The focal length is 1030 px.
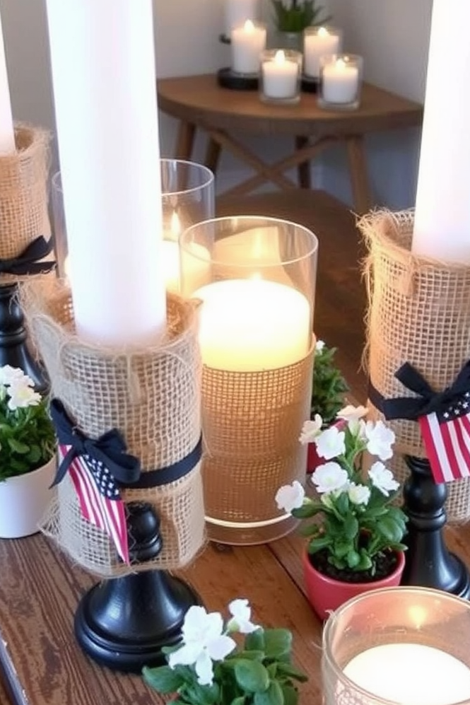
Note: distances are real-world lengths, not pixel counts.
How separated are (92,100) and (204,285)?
240mm

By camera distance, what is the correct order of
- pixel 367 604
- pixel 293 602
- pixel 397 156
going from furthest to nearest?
pixel 397 156 > pixel 293 602 > pixel 367 604

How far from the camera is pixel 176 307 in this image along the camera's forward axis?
62 cm

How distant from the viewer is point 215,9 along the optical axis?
280 centimetres

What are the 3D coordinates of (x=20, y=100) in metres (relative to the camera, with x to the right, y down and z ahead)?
(-0.56, -0.66, 2.71)

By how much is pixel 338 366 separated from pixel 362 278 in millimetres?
216

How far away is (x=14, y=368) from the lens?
33.8 inches

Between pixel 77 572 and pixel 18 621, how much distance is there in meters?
0.07

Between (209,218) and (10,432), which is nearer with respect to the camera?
(10,432)

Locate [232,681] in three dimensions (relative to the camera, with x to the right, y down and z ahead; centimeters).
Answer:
(0, 17, 53)

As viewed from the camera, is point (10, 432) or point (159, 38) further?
point (159, 38)

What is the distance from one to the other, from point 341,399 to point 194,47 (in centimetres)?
215

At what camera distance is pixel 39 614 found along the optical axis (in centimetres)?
70

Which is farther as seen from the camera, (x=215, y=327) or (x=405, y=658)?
(x=215, y=327)

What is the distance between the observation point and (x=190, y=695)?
1.74 ft

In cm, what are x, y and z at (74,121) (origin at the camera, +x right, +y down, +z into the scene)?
(-8, -12, 52)

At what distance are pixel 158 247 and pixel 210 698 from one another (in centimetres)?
24

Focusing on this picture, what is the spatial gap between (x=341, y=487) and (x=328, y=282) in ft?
2.15

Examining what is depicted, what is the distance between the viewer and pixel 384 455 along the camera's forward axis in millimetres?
621

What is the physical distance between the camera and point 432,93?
60cm

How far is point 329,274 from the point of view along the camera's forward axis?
130cm

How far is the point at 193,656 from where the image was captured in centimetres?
51

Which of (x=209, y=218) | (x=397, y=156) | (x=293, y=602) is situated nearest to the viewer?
(x=293, y=602)
